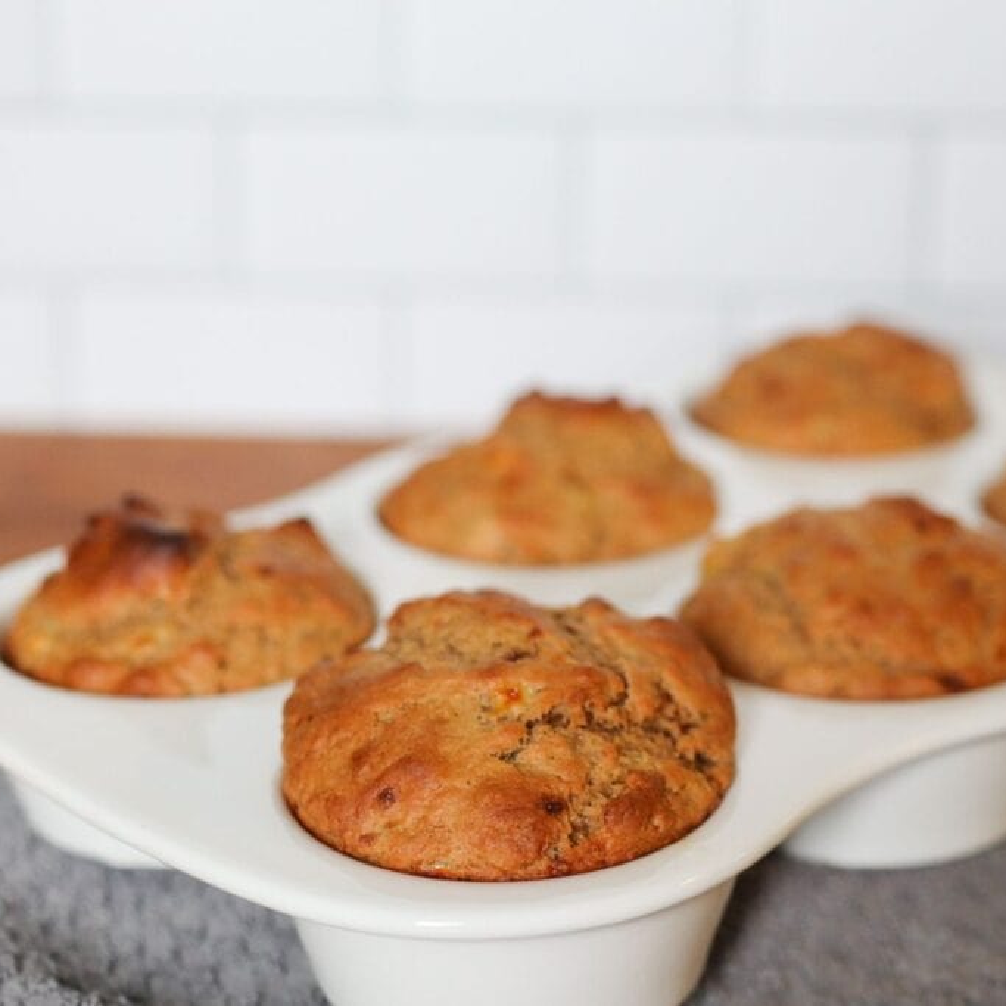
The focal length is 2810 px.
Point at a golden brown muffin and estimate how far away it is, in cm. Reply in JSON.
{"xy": [510, 740], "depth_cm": 45.0}
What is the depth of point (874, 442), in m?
0.61
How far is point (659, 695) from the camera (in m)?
0.47
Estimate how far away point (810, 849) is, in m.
0.51
